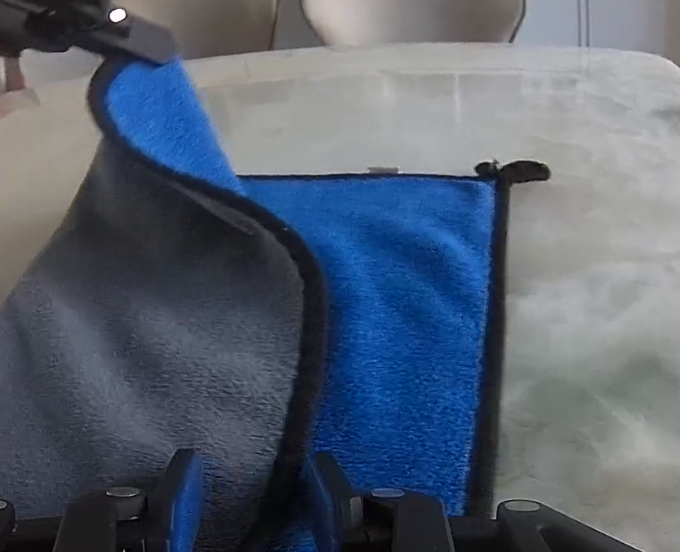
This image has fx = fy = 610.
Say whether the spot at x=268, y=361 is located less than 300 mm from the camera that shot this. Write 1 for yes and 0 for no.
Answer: 1
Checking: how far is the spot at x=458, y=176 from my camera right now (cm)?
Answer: 33.0 cm
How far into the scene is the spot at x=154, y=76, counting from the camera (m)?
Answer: 0.255 m
